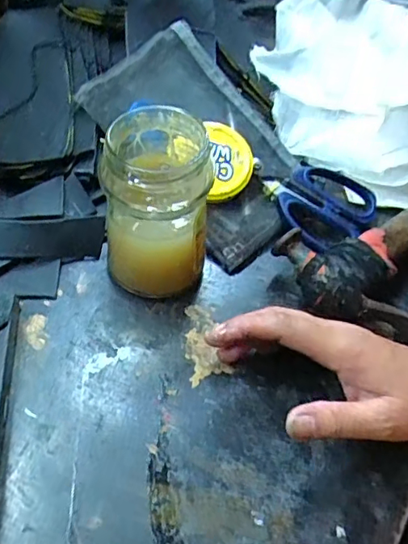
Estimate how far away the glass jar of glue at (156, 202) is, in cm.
39.5
